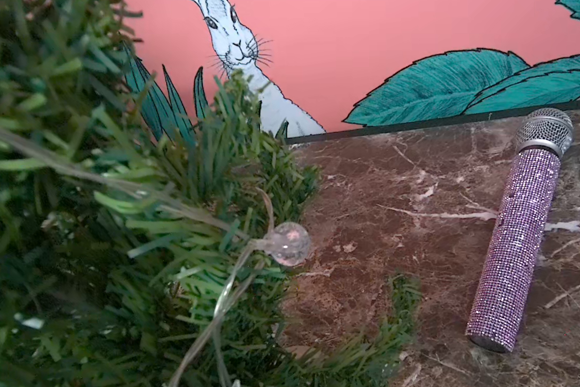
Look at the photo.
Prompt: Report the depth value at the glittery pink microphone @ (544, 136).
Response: 33.3 centimeters

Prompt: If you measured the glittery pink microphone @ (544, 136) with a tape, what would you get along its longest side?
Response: 22.9 centimeters

